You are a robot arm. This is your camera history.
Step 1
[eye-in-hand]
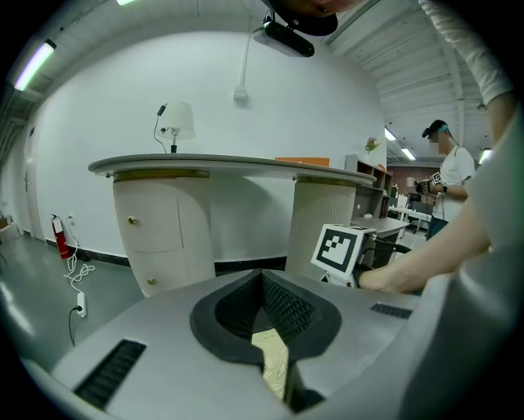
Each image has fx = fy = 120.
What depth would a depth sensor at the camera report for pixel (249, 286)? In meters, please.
0.083 m.

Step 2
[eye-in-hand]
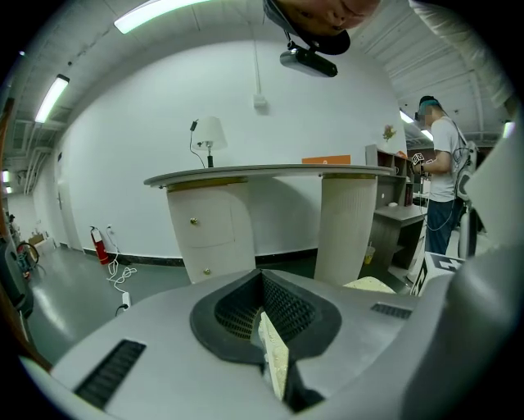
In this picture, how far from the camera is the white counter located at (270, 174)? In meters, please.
0.414 m.

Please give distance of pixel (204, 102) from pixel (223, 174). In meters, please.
0.872 m.

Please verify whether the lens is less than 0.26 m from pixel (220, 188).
No.

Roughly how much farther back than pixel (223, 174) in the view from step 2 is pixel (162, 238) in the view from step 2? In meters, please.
0.590 m.

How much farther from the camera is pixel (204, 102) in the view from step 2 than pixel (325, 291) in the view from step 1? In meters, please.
0.666 m.

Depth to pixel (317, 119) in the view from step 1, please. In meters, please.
0.842 m.

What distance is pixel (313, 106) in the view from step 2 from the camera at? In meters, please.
0.793 m.

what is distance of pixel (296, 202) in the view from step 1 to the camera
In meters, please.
0.564 m.

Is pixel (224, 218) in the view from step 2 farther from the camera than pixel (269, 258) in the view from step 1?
No.

